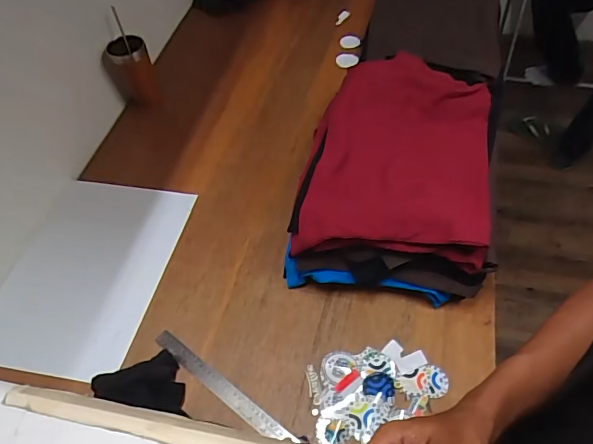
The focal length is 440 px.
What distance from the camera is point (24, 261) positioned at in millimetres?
964

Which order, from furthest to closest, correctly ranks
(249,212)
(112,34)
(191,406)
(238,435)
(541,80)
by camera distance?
(541,80) → (112,34) → (249,212) → (191,406) → (238,435)

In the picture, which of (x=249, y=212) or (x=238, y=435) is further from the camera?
(x=249, y=212)

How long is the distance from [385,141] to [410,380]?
453 millimetres

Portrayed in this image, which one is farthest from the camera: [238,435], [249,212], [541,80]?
[541,80]

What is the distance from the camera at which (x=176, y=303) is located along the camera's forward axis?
81.4cm

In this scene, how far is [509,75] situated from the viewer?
2.118m

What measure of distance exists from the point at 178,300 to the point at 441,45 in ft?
3.895

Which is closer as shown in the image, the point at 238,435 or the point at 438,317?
the point at 238,435

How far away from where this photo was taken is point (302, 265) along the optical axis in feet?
2.515

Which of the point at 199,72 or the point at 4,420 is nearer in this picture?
the point at 4,420

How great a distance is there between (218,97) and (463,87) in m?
0.624

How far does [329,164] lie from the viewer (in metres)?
0.832

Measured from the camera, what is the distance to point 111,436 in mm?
518

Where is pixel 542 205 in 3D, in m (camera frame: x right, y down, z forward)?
(1.076, -0.072, 1.871)

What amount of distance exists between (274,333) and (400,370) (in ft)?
0.739

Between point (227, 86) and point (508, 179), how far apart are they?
4.492ft

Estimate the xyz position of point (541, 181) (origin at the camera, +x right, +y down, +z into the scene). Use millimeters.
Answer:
(1121, -185, 1969)

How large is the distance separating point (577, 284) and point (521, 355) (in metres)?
1.567

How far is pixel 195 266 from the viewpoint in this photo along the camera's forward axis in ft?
2.806

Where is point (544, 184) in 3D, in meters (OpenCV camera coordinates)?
(1.125, -0.168, 1.951)

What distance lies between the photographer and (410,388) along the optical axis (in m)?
0.677

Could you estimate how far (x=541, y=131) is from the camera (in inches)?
84.70
